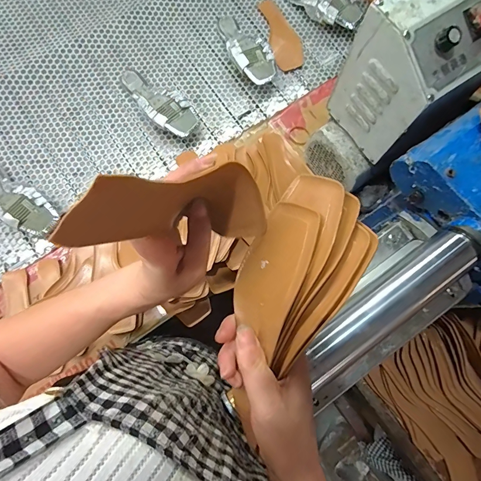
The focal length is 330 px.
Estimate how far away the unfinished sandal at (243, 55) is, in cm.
76.8
